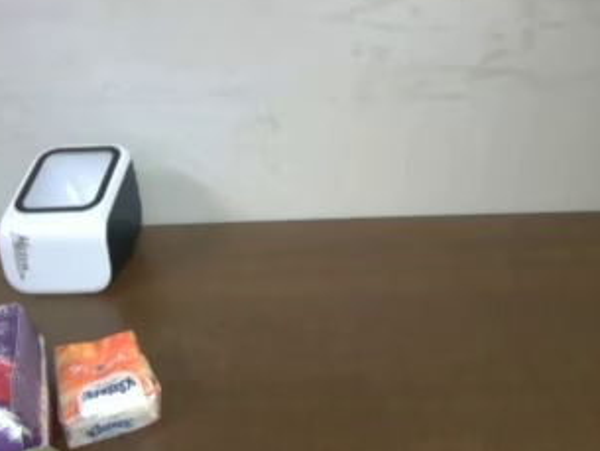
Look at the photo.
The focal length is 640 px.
Does the orange pack fit in 0.04 metres of space side to side? (yes/no)
no
Please tell me the depth of the orange pack as seen from the camera. Answer in a sentence.
It's roughly 0.369 metres from the lens.
